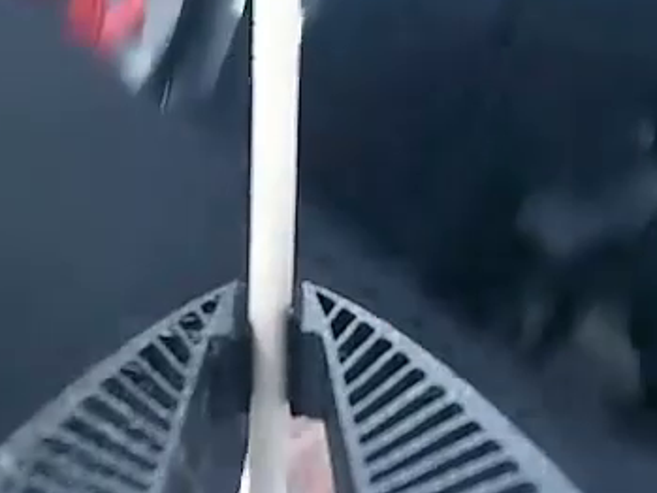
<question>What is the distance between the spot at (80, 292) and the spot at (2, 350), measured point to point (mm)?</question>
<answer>50 mm</answer>
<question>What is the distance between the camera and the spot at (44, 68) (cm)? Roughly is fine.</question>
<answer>57 cm</answer>
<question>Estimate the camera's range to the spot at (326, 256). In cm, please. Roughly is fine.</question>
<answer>51 cm</answer>
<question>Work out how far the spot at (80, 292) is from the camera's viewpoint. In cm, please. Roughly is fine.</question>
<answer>45 cm</answer>
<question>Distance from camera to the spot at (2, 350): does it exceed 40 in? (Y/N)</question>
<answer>N</answer>
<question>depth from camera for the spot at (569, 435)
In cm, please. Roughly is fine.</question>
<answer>47 cm</answer>
